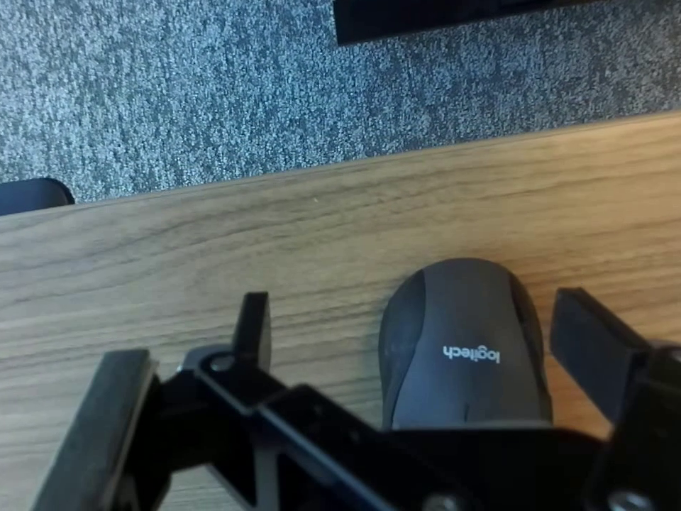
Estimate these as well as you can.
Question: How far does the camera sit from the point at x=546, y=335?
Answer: Depth: 0.230 m.

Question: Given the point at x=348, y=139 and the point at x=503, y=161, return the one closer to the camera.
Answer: That would be the point at x=503, y=161.

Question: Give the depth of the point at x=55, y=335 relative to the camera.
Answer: That's 0.251 m.

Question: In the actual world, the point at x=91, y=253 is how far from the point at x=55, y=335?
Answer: 0.047 m or so.

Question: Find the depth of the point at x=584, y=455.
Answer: Depth: 0.090 m.

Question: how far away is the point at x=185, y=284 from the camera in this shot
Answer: About 0.241 m from the camera.

